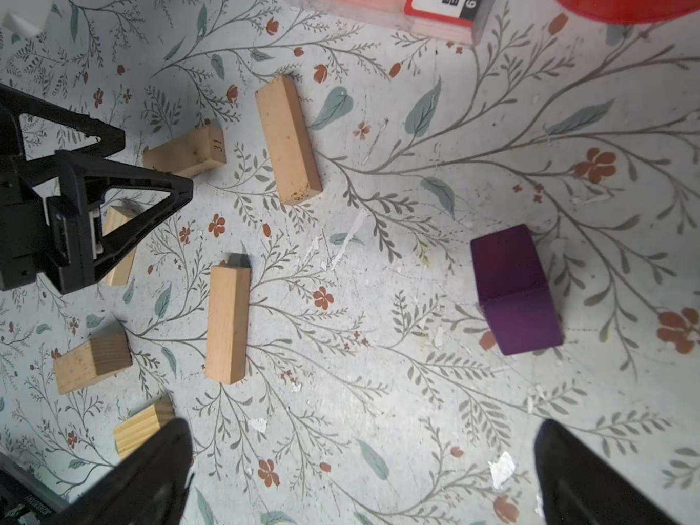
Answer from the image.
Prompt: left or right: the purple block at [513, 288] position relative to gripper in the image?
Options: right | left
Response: right

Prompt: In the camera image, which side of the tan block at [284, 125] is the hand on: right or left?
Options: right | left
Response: right

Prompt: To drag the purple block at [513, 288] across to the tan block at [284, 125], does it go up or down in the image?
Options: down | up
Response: up

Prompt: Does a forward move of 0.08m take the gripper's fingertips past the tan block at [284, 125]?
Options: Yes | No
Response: No

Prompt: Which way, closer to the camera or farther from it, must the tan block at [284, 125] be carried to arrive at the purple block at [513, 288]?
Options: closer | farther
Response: closer

